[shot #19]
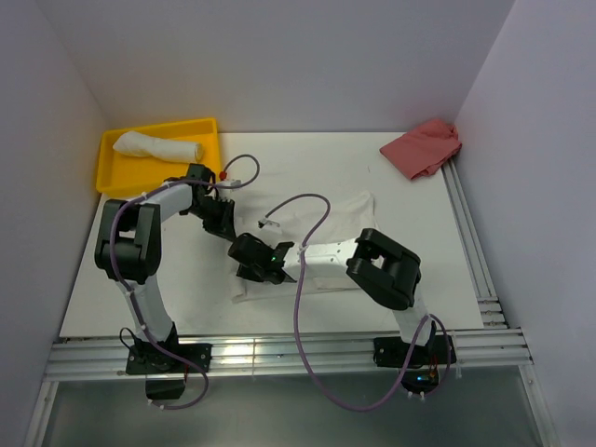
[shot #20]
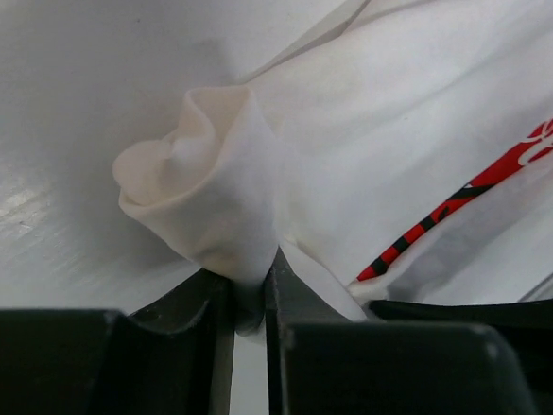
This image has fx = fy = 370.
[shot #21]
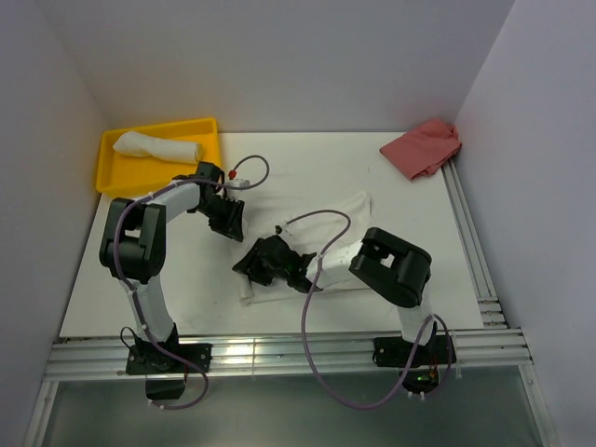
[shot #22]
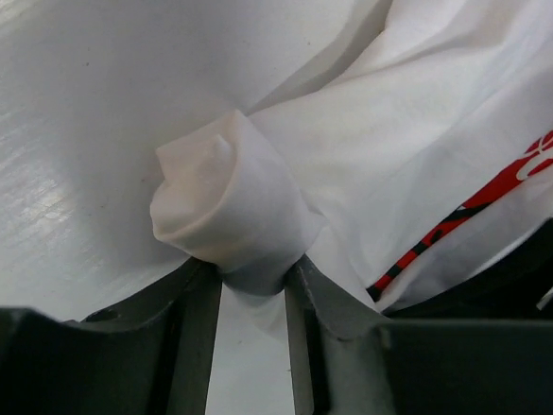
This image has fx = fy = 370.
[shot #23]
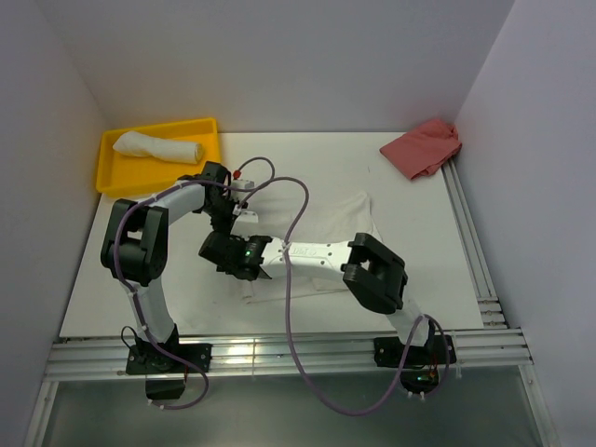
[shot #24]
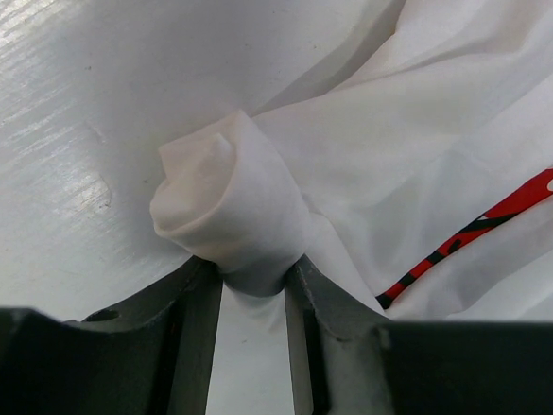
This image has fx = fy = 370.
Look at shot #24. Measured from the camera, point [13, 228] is 12 centimetres away.
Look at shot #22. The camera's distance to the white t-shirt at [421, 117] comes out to 15 centimetres.
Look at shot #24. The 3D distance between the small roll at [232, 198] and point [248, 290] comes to 5 centimetres.
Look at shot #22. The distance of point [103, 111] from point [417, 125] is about 12 centimetres.
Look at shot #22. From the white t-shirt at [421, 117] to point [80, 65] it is 12 centimetres.
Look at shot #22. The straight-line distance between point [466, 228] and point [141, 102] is 19 centimetres.
